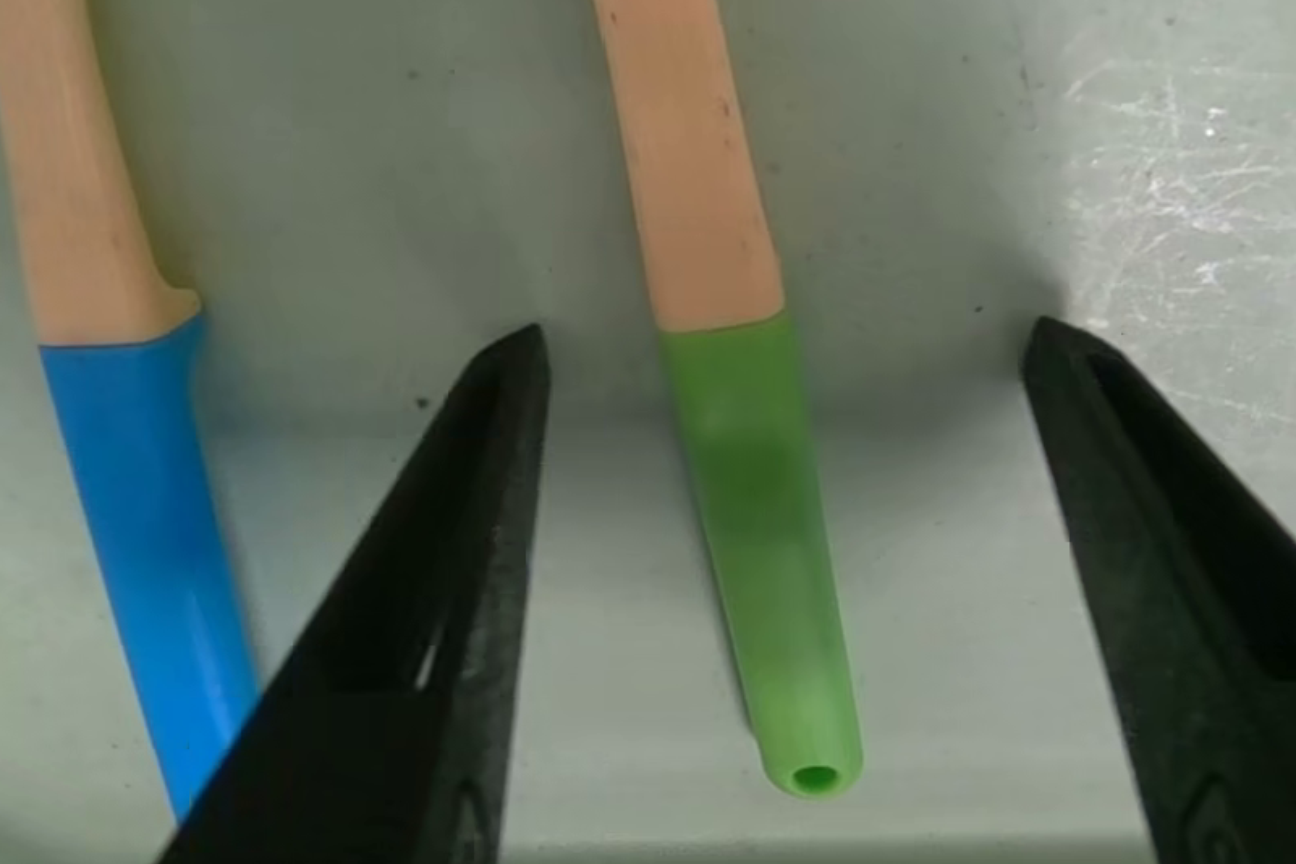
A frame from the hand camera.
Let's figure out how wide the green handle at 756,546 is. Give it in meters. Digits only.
0.014
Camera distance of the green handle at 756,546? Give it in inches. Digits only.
4.6
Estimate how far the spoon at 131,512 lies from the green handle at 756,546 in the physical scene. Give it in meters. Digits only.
0.069
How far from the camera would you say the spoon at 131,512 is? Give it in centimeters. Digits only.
11.4
